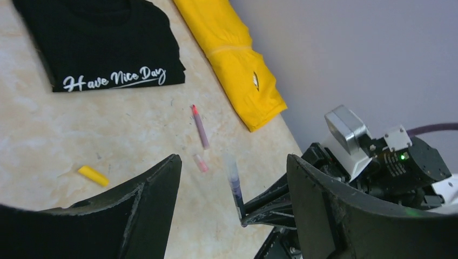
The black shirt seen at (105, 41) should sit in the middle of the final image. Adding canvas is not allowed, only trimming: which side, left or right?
Right.
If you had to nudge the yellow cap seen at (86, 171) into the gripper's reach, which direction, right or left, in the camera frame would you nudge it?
Right.
